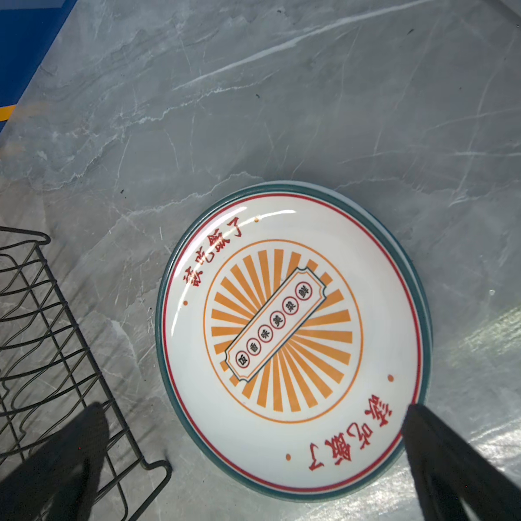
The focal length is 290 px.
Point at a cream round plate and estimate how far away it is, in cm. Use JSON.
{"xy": [293, 322], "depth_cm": 18.9}
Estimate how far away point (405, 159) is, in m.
0.192
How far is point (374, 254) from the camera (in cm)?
16.1
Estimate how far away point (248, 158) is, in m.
0.242
